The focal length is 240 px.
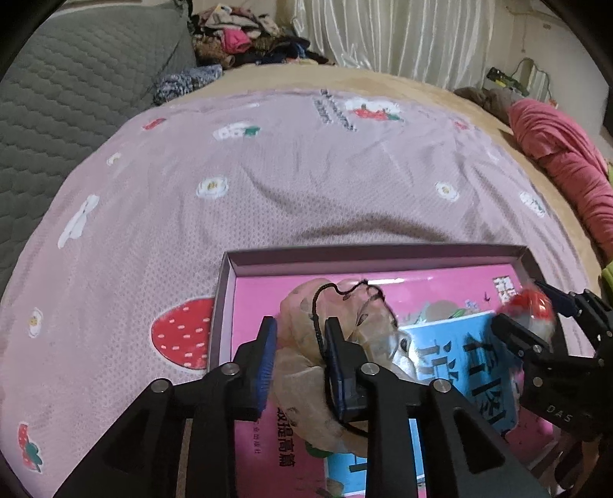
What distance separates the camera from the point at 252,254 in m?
0.161

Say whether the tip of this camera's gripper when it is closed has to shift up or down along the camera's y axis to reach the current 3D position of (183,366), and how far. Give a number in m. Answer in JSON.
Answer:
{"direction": "down", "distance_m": 0.037}

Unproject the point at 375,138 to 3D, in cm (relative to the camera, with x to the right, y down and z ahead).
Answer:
(10.9, -18.4, 30.7)

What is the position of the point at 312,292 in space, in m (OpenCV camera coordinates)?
(0.005, 0.017, 0.130)

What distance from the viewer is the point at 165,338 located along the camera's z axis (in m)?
0.146

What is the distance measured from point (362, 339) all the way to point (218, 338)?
8.3cm

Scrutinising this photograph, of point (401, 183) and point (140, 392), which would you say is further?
point (401, 183)

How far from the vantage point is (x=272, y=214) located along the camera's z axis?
0.208 meters

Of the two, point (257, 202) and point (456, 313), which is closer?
point (456, 313)

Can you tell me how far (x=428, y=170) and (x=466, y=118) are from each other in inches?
20.15

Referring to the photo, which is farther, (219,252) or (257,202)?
(257,202)

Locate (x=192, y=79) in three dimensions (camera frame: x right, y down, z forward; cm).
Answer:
(-41.1, -68.4, 61.5)

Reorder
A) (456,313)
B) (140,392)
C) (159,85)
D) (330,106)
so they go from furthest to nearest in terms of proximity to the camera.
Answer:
(159,85)
(330,106)
(456,313)
(140,392)

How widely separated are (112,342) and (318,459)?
17.4 centimetres

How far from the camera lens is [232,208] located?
21.3 cm

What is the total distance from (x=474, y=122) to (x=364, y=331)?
33.93 inches

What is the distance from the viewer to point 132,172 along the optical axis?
0.845 feet

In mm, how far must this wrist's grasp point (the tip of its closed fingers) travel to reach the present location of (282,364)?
30

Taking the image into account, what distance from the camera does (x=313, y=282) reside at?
0.138 m

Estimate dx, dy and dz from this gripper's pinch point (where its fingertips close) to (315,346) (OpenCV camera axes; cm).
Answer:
(0.6, 0.5, -2.2)

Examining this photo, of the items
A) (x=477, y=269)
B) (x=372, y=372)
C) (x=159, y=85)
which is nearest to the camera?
(x=372, y=372)

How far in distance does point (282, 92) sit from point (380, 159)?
0.360 m

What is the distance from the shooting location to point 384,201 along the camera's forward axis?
0.219m

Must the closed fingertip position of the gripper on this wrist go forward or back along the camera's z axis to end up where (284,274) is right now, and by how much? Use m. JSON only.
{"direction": "forward", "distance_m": 0.046}

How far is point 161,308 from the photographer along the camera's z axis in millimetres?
159

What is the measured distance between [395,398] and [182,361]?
0.140 meters

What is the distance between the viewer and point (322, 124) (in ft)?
1.087
